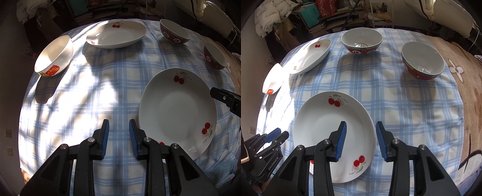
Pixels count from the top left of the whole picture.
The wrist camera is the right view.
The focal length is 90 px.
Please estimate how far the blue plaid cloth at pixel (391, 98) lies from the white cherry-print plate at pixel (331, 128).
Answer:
Roughly 0.142 m.
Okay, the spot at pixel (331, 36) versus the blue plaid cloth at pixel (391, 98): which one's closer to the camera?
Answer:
The blue plaid cloth at pixel (391, 98) is nearer.
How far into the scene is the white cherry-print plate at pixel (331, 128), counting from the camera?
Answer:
Its depth is about 0.185 m.
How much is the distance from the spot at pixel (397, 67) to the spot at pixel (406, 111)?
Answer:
Looks like 0.115 m.
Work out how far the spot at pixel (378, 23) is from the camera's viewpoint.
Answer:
0.589 m, roughly.
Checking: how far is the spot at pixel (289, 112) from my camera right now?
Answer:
The camera is 0.219 m from the spot at pixel (289, 112).
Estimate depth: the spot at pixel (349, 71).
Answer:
About 0.230 m.
